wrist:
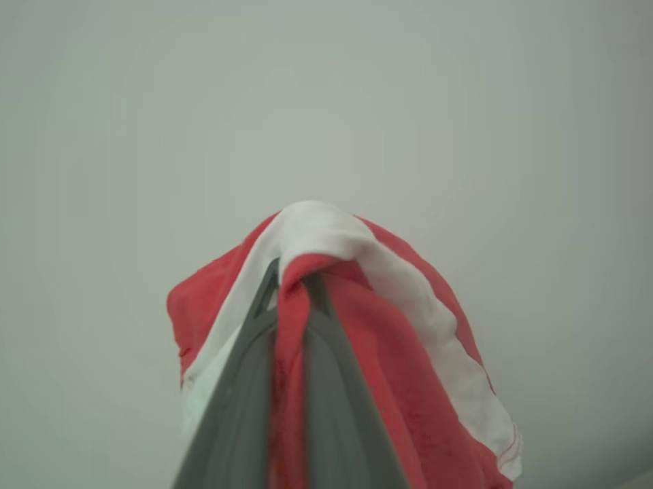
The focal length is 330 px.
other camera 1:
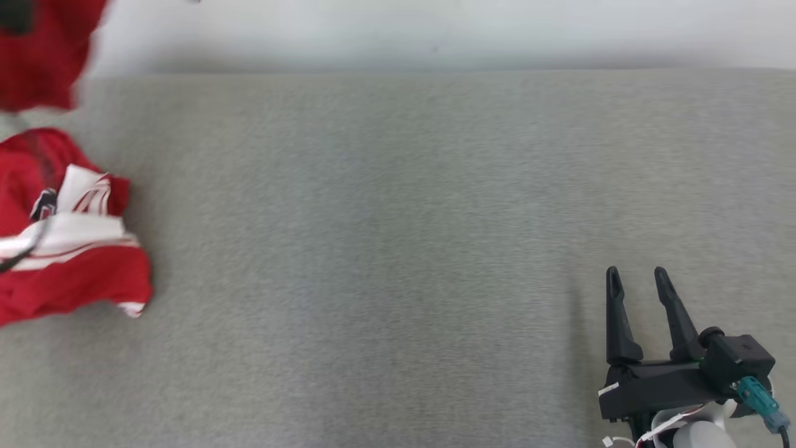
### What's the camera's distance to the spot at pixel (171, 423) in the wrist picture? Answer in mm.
414

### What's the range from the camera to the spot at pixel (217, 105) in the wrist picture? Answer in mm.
387

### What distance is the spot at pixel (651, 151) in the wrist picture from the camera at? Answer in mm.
506

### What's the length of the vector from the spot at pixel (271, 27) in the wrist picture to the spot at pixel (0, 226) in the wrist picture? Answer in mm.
410

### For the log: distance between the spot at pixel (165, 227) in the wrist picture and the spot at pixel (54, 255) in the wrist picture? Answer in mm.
149

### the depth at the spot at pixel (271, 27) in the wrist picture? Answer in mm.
383

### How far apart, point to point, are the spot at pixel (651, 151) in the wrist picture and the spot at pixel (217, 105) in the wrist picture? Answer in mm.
604

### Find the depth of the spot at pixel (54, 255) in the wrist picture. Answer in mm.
377

